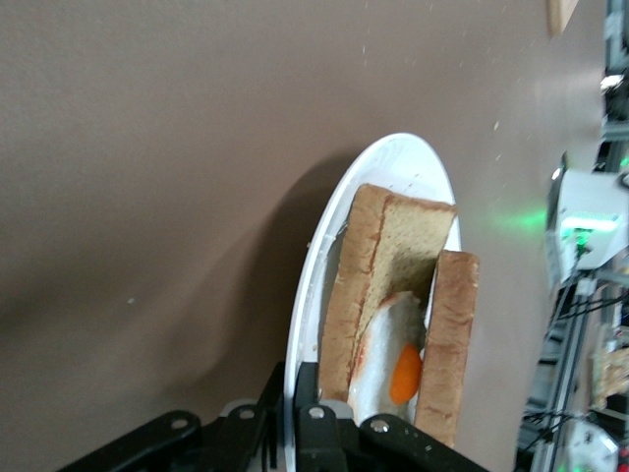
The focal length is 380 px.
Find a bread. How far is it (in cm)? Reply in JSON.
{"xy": [437, 408], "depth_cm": 16.8}
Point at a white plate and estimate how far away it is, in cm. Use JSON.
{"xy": [400, 164], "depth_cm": 20.4}
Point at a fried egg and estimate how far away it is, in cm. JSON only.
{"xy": [385, 381], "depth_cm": 18.8}
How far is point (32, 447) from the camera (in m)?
0.121
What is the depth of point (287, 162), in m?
0.196
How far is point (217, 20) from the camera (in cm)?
16.2
